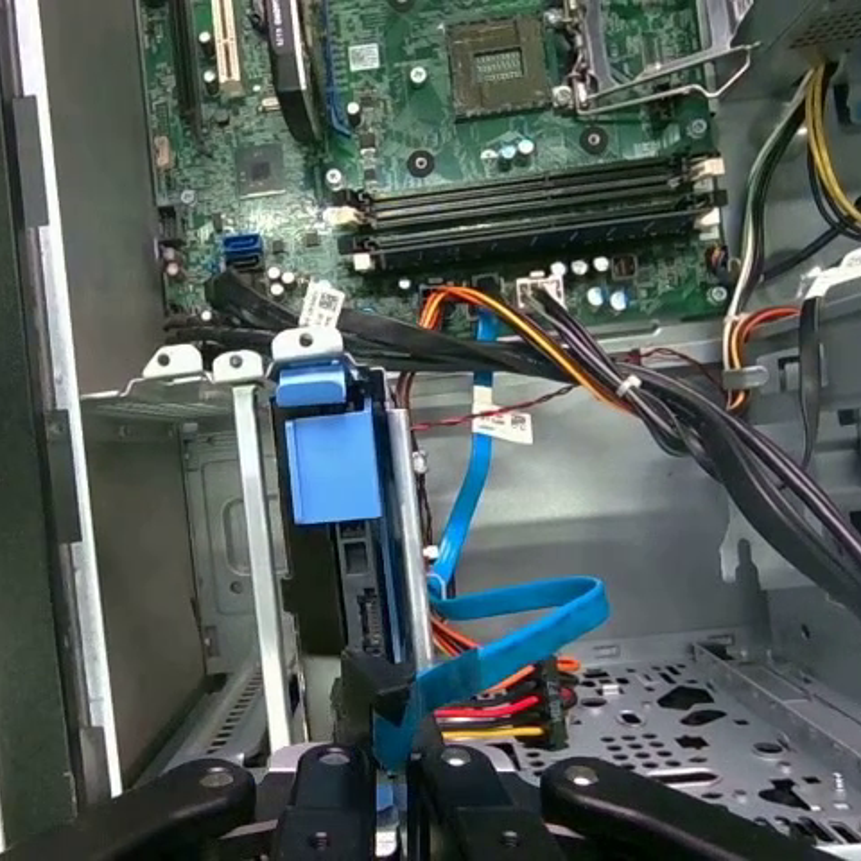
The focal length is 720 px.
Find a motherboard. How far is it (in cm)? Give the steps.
Position in the image: (386, 151)
Edge pixels: (153, 163), (720, 163)
Size in the image = 720 - 153 = 567 px
Actual size ~ 24.0 cm
Distance = focal length * actual size / size in the image = 720 * 24.0 / 567 = 30.5 cm
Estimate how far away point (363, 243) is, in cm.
30.0
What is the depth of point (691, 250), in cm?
30.3
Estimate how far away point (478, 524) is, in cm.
32.8
